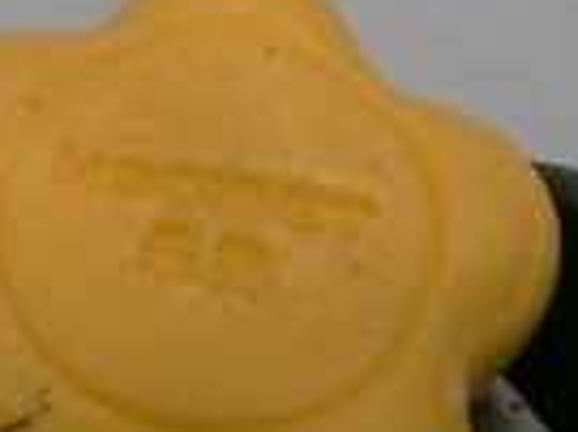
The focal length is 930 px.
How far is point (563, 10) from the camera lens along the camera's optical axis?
0.141m

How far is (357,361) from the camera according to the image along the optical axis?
0.248 ft

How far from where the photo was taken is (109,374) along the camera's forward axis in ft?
0.236

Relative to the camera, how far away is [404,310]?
7.8 centimetres

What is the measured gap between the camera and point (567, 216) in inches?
3.49

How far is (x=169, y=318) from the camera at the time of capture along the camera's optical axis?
0.244 feet

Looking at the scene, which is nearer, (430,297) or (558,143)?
(430,297)

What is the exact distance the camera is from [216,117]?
82 millimetres

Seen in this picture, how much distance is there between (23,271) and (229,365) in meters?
0.018

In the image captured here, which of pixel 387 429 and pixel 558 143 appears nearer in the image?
pixel 387 429

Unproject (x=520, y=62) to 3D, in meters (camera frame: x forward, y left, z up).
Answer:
(0.136, -0.031, 0.021)

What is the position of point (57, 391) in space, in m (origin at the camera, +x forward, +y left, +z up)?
(0.071, 0.018, -0.014)

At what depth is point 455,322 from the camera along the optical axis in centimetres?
8.0

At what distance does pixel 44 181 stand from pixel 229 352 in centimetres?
2.1

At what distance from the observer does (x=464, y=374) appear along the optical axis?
0.265 feet

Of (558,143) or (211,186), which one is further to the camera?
(558,143)

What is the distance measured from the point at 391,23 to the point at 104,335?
77 mm

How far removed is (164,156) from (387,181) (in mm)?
19

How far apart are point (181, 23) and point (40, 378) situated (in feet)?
0.118

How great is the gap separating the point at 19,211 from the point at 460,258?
3.7cm

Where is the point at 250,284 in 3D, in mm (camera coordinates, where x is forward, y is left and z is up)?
(76, 3, -6)
